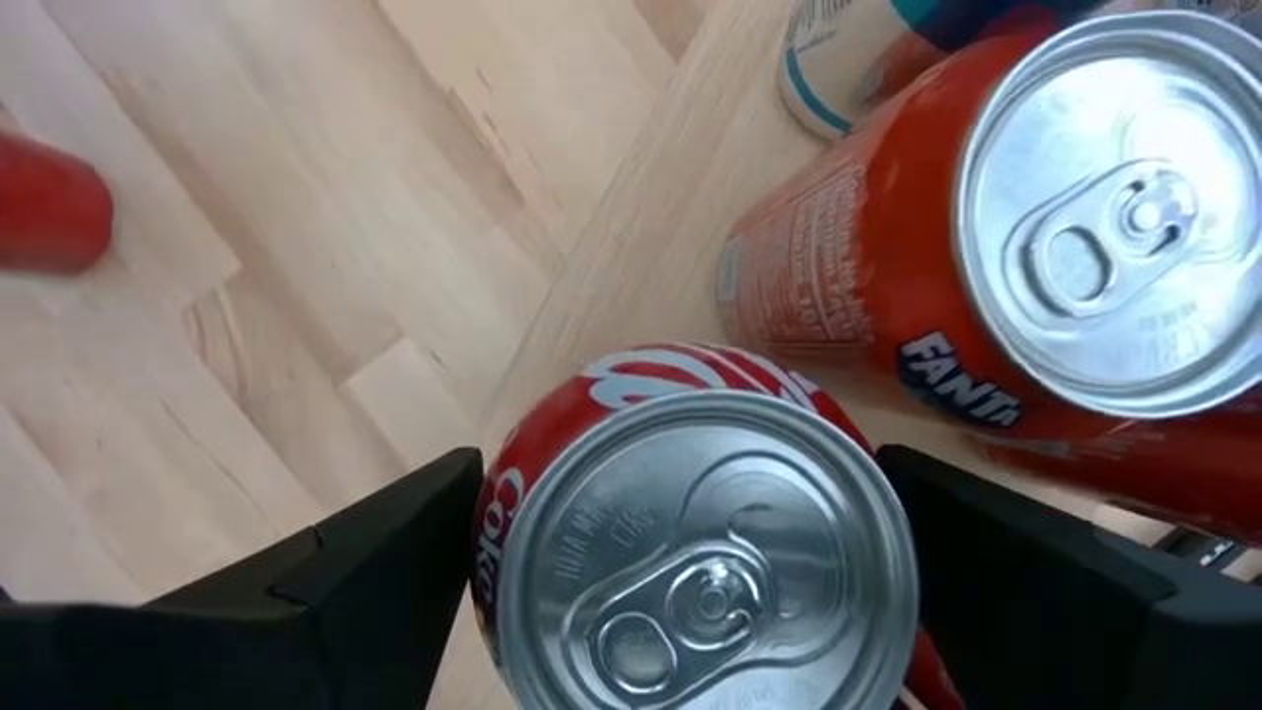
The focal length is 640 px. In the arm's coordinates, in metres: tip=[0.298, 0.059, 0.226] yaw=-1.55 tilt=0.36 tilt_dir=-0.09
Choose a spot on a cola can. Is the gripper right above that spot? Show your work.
Cola can: at (681, 543)
Where the gripper would land: (686, 468)
Gap right in the image ≈ -0.005 m
Gap up in the image ≈ -0.005 m
Image right, in the arm's axes = (cos(yaw), sin(yaw)) = (cos(-1.55), sin(-1.55)) = (0.021, -1.000)
Image up, in the arm's axes = (-sin(yaw), cos(yaw)) = (1.000, 0.021)
Move = gap right × image right + gap up × image up = -0.005 × (0.021, -1.000) + (-0.005) × (1.000, 0.021) = (-0.005, 0.005) m
Goal = tip + move = (0.298, 0.059) + (-0.005, 0.005) = (0.293, 0.064) m
Length of the move = √((-0.005)² + 0.005²) = 0.007 m
Lined up (within 0.02 m)? 0.007 < 0.02, so yes
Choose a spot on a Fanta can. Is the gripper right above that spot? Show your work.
Fanta can: at (986, 259)
Where the gripper would land: (686, 468)
Gap right in the image ≈ 0.036 m
Gap up in the image ≈ 0.031 m
Image right, in the arm's axes = (cos(yaw), sin(yaw)) = (cos(-1.55), sin(-1.55)) = (0.021, -1.000)
Image up, in the arm's axes = (-sin(yaw), cos(yaw)) = (1.000, 0.021)
Move = gap right × image right + gap up × image up = 0.036 × (0.021, -1.000) + 0.031 × (1.000, 0.021) = (0.032, -0.035) m
Goal = tip + move = (0.298, 0.059) + (0.032, -0.035) = (0.330, 0.024) m
Length of the move = √(0.032² + (-0.035)²) = 0.047 m
Lined up (within 0.02 m)? 0.047 ≥ 0.02, so no
